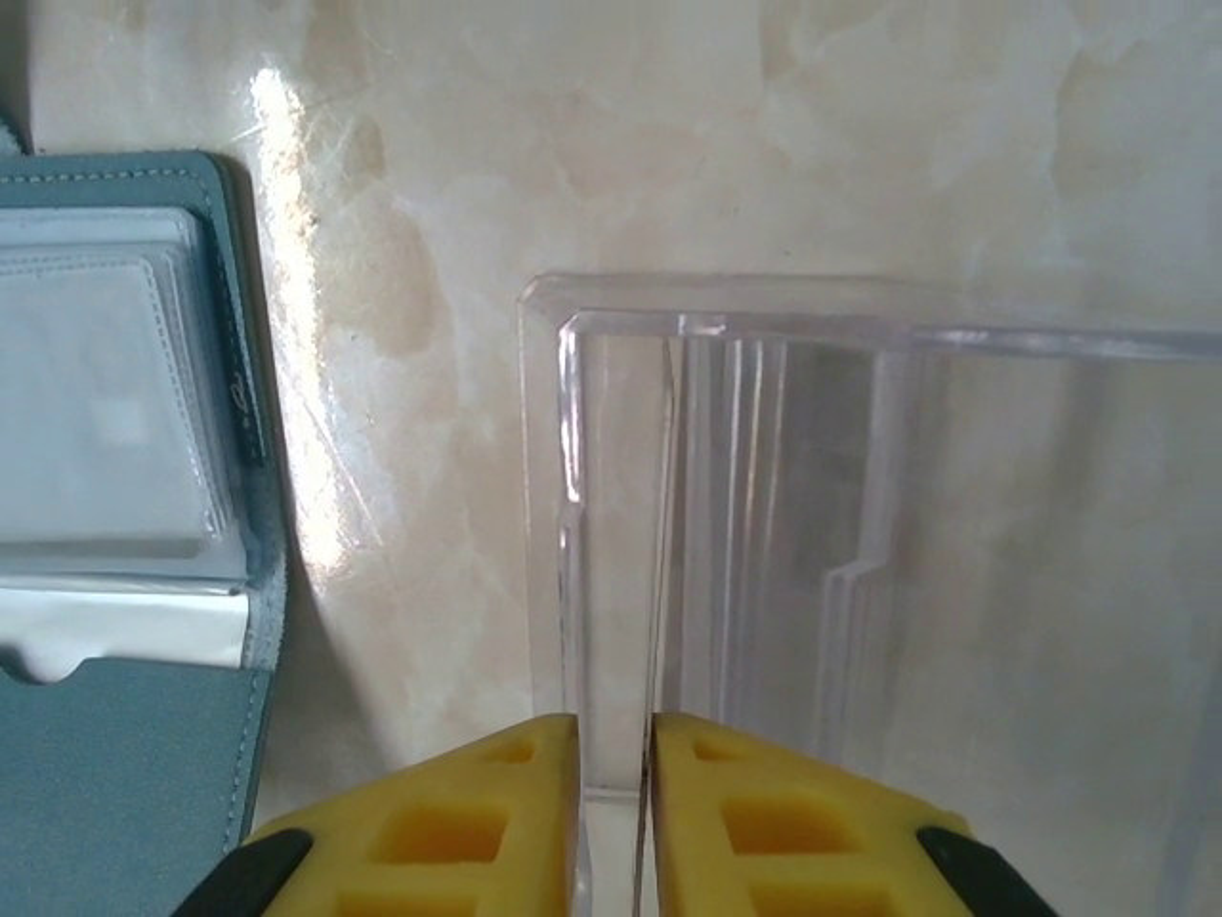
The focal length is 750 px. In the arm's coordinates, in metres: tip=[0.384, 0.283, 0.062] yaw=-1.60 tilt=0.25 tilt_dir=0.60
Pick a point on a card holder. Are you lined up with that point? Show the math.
Card holder: pixel (115, 763)
Where the gripper would land: (653, 586)
Offset right in the picture ~ -0.105 m
Offset up in the picture ~ -0.035 m
Picture right, in the arm's axes = (cos(yaw), sin(yaw)) = (cos(-1.60), sin(-1.60)) = (-0.029, -1.000)
Picture up, in the arm's axes = (-sin(yaw), cos(yaw)) = (1.000, -0.029)
Move = offset right * picture right + offset up * picture up = -0.105 * (-0.029, -1.000) + (-0.035) * (1.000, -0.029) = (-0.032, 0.106) m
Target = tip + move = (0.384, 0.283) + (-0.032, 0.106) = (0.352, 0.389) m
Length of the move = sqrt((-0.032)**2 + 0.106**2) = 0.111 m
Lined up (within 0.02 m)? 0.111 >= 0.02, so no
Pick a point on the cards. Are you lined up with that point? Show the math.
Cards: pixel (96, 402)
Where the gripper would land: (653, 586)
Offset right in the picture ~ -0.102 m
Offset up in the picture ~ 0.036 m
Picture right, in the arm's axes = (cos(yaw), sin(yaw)) = (cos(-1.60), sin(-1.60)) = (-0.029, -1.000)
Picture up, in the arm's axes = (-sin(yaw), cos(yaw)) = (1.000, -0.029)
Move = offset right * picture right + offset up * picture up = -0.102 * (-0.029, -1.000) + 0.036 * (1.000, -0.029) = (0.039, 0.101) m
Target = tip + move = (0.384, 0.283) + (0.039, 0.101) = (0.423, 0.384) m
Length of the move = sqrt(0.039**2 + 0.101**2) = 0.108 m
Lined up (within 0.02 m)? 0.108 >= 0.02, so no
